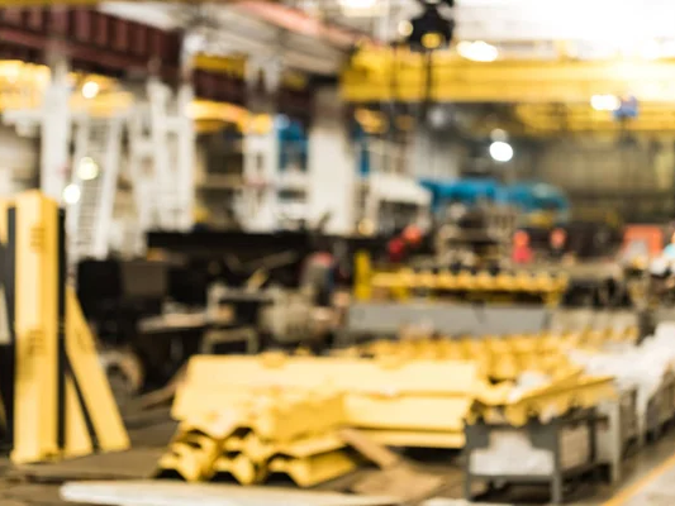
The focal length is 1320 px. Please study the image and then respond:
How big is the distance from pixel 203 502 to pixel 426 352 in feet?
15.1

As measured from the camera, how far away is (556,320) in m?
14.0

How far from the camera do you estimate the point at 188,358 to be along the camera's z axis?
46.2 ft

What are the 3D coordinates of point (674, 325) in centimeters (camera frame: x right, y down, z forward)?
(302, 65, 1185)

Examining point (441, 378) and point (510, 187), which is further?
point (510, 187)

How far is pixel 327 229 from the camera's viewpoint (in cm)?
2477

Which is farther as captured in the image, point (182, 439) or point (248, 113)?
point (248, 113)

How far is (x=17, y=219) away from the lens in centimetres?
914

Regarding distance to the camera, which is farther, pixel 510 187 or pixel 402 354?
pixel 510 187

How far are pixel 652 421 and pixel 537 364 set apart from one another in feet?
3.30

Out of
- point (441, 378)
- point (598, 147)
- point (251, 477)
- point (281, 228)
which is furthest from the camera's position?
point (598, 147)

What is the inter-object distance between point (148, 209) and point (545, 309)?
5.97 m

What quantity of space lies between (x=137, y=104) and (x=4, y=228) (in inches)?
365

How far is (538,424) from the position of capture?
7.40m

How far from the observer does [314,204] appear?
1014 inches

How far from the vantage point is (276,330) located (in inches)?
616

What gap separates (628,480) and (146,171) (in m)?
10.9

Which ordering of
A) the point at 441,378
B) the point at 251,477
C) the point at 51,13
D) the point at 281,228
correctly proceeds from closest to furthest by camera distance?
the point at 251,477
the point at 441,378
the point at 51,13
the point at 281,228

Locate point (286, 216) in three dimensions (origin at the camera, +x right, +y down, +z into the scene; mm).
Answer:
(-865, -617, 22576)

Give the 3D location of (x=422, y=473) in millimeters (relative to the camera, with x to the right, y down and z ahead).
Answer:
(557, 1451, 8681)

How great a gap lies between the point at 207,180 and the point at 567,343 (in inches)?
509

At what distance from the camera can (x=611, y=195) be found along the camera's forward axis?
4352 cm

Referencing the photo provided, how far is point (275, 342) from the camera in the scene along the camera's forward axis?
1580 cm
